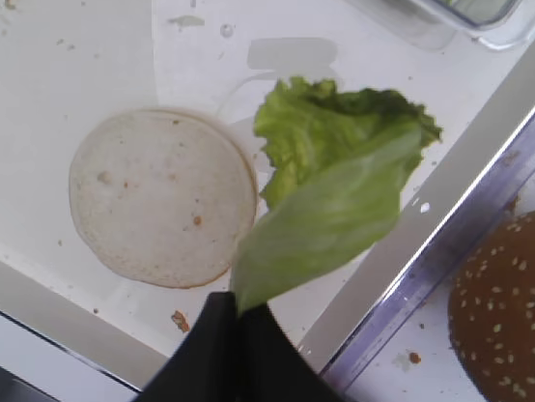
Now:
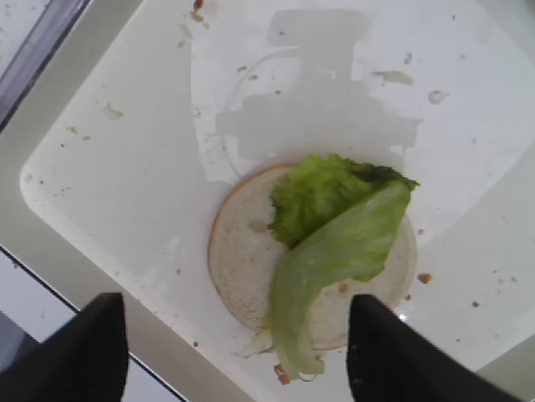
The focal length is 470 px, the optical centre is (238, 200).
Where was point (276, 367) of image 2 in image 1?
[173, 317]
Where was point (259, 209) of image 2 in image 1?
[101, 160]
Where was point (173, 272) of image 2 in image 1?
[57, 245]
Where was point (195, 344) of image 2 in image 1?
[95, 311]
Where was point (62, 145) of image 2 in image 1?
out of view
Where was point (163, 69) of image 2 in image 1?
out of view
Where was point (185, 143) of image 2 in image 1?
[32, 120]
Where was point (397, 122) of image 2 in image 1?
[202, 60]
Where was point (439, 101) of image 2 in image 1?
[231, 34]
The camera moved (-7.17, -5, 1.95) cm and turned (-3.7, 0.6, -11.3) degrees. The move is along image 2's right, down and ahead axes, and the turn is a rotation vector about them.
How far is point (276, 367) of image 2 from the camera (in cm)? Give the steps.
In image 1: (173, 317)
Lens distortion: small
Corrected for the turn = (173, 317) rotated by (3.7, -0.6, 11.3) degrees = (150, 270)
Shift in x = 150 - 276 = -126 px
Pixels from centre = 150 - 238 = -88 px
Depth = (focal length * move right - pixels from centre * move ahead) / shift = (470 * (-7.17) - (-88) * 1.95) / (-126) = (-3369.9 - (-171.6)) / (-126) = -3198.3 / (-126) = 25.4 cm
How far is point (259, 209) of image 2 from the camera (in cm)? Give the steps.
In image 1: (101, 160)
Lens distortion: small
Corrected for the turn = (101, 160) rotated by (3.7, -0.6, 11.3) degrees = (108, 102)
Shift in x = 108 - 259 = -151 px
Pixels from centre = 108 - 238 = -130 px
Depth = (focal length * move right - pixels from centre * move ahead) / shift = (470 * (-7.17) - (-130) * 1.95) / (-151) = (-3369.9 - (-253.5)) / (-151) = -3116.4 / (-151) = 20.6 cm
